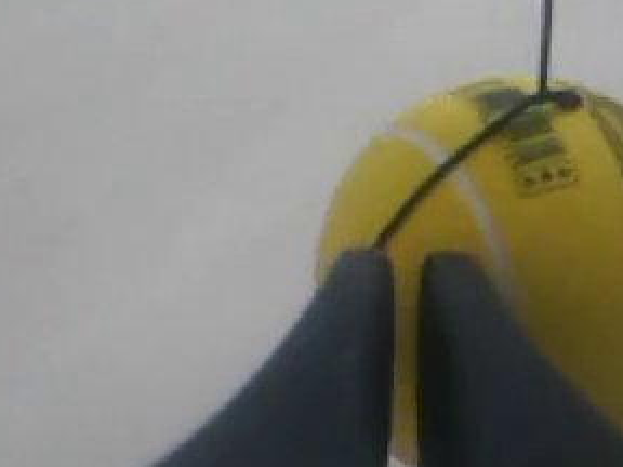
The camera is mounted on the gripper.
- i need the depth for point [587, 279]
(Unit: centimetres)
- I'd estimate 12.8 centimetres.
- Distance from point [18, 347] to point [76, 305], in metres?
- Approximately 0.028 metres.
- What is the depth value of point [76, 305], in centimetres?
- 46.6 centimetres or so.
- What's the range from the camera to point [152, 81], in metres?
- Maybe 0.580 metres.
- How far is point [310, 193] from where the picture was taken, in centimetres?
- It's 50.2 centimetres away.
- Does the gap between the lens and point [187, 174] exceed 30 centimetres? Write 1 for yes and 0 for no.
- 1
